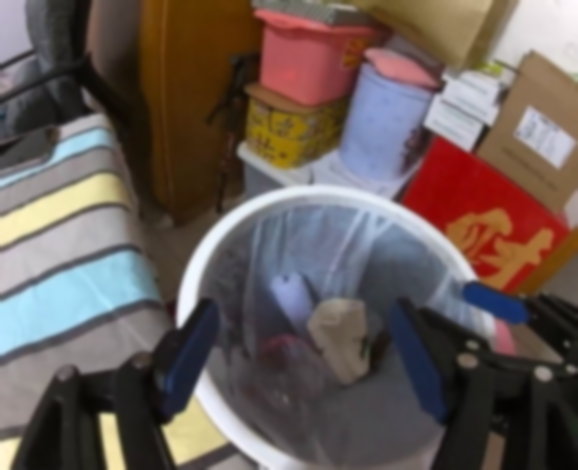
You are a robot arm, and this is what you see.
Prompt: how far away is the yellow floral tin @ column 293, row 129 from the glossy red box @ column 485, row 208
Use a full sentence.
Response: As the crow flies, the glossy red box @ column 485, row 208 to the yellow floral tin @ column 293, row 129 is 47.5 centimeters.

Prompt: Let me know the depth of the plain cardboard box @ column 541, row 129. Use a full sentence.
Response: Along the camera's viewing axis, the plain cardboard box @ column 541, row 129 is 35.9 centimeters out.

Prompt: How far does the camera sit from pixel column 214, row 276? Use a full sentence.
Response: Along the camera's viewing axis, pixel column 214, row 276 is 20.4 centimeters out.

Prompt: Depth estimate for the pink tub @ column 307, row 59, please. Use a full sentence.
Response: The scene depth at the pink tub @ column 307, row 59 is 51.8 centimeters.

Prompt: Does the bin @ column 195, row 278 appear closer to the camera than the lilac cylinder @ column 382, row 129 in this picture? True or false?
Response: true

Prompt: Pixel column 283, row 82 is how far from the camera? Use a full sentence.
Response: Pixel column 283, row 82 appears at a camera distance of 59.5 centimeters.

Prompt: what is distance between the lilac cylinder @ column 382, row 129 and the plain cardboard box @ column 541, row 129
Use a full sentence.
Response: The actual distance between the lilac cylinder @ column 382, row 129 and the plain cardboard box @ column 541, row 129 is close to 35.2 centimeters.

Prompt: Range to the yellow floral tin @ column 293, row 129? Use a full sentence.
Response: Looking through the camera, the yellow floral tin @ column 293, row 129 is about 63.3 centimeters away.

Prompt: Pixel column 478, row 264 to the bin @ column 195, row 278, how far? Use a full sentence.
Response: Pixel column 478, row 264 and the bin @ column 195, row 278 sit about 68.6 centimeters from each other.

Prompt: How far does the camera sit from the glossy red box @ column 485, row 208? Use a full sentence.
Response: From the viewpoint of this photo, the glossy red box @ column 485, row 208 is 52.7 centimeters away.

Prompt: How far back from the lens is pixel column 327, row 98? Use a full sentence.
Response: In this image, the depth of pixel column 327, row 98 is roughly 62.1 centimeters.

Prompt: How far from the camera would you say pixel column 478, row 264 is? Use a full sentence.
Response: The camera is separated from pixel column 478, row 264 by 60.6 centimeters.

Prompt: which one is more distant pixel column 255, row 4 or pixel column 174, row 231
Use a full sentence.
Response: Measured from the camera, the farther of pixel column 255, row 4 and pixel column 174, row 231 is pixel column 174, row 231.

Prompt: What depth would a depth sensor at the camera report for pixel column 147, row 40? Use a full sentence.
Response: Measured from the camera, pixel column 147, row 40 is 42.6 centimeters away.

